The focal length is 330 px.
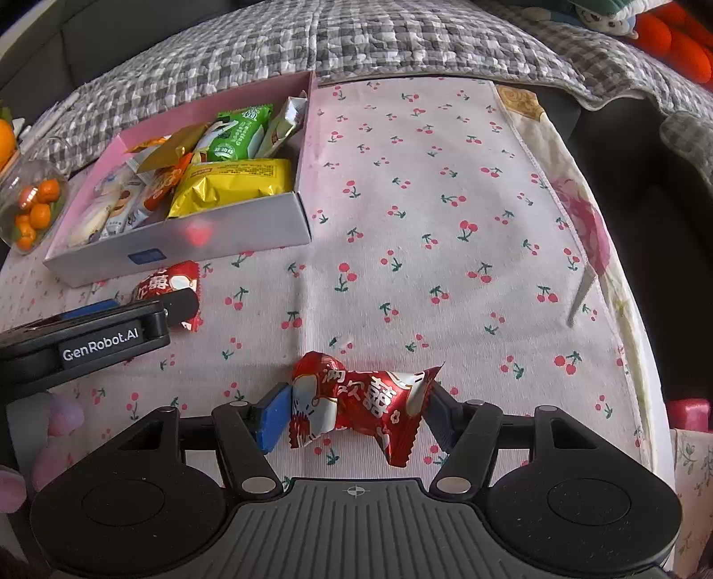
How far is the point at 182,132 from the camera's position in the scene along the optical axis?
239 mm

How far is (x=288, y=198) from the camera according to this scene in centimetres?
17.6

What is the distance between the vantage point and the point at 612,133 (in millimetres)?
302

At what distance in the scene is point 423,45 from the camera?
27.3 centimetres

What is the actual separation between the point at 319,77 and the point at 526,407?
0.349m

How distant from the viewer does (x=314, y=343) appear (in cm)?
17.9

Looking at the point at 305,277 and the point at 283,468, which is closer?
the point at 283,468

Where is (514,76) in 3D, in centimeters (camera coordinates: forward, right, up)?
(26.9, 17.2, 25.4)

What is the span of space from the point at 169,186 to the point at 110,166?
19.6cm

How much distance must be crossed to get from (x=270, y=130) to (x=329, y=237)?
11.3cm

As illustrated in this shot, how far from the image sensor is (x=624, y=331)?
6.15 inches

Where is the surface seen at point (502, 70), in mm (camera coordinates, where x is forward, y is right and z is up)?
(269, 159, 260)

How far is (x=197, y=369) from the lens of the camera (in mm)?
179

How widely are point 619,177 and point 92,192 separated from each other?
675 millimetres

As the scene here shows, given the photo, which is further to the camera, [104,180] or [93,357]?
[104,180]

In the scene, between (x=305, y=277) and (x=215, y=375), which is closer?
(x=215, y=375)

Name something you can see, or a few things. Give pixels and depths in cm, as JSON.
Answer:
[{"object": "held red packet", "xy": [357, 401], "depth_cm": 12.0}]

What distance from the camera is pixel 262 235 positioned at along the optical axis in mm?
201
